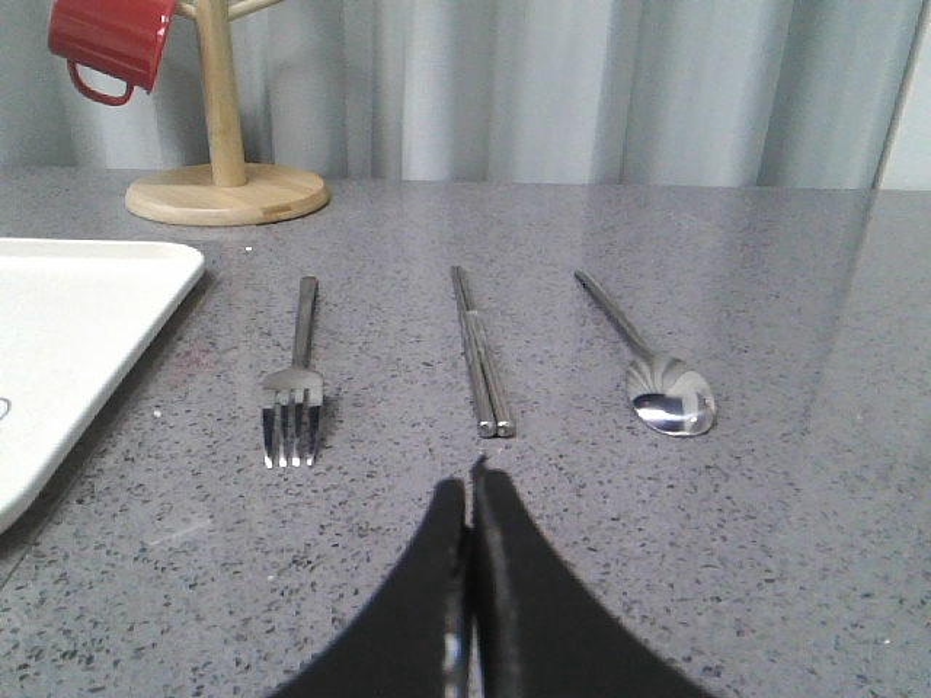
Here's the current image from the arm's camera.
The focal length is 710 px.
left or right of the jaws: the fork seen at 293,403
left

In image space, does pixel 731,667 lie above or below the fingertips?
Below

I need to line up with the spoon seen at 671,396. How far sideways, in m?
right: 0.086

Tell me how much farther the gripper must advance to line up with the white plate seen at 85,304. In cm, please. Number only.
26.2

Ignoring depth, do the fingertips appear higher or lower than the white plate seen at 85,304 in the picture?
Lower

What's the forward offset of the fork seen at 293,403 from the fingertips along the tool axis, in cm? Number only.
16.2

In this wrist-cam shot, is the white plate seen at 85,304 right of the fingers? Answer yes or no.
No

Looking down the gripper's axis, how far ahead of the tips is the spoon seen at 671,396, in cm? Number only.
18.2

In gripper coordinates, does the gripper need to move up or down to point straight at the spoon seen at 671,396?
down

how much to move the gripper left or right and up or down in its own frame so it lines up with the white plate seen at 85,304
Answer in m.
left: 0.203, down: 0.049

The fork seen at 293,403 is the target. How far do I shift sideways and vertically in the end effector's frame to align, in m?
left: 0.072, down: 0.058

